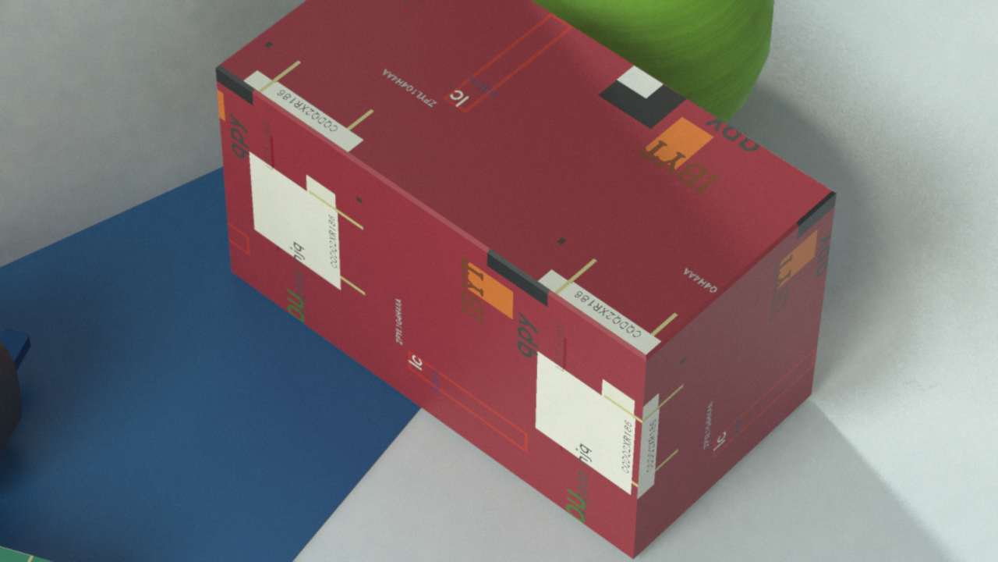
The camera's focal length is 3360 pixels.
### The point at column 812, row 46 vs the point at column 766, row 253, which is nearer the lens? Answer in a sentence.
The point at column 766, row 253 is nearer the lens.

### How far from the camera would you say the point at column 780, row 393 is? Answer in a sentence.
It's about 778mm away.

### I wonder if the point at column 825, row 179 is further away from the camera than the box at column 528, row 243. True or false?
true

